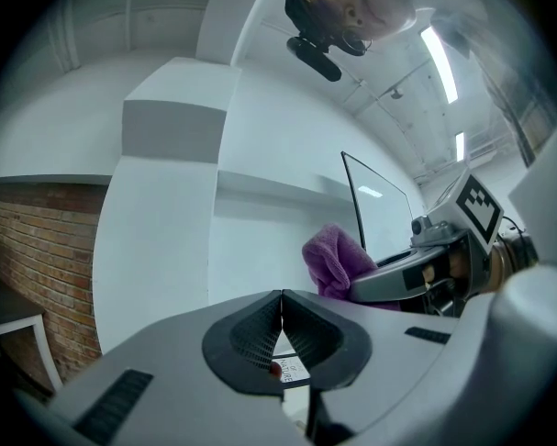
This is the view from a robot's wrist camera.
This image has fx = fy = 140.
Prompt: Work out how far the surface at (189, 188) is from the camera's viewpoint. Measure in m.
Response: 0.431m

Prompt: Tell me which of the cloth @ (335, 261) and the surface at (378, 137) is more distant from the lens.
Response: the surface at (378, 137)

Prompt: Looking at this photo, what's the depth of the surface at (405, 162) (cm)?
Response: 255.3cm

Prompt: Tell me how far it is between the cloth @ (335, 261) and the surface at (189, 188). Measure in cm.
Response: 50.5cm

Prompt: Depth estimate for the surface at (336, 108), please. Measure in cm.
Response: 142.8cm

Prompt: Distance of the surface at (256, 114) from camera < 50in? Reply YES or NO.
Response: YES

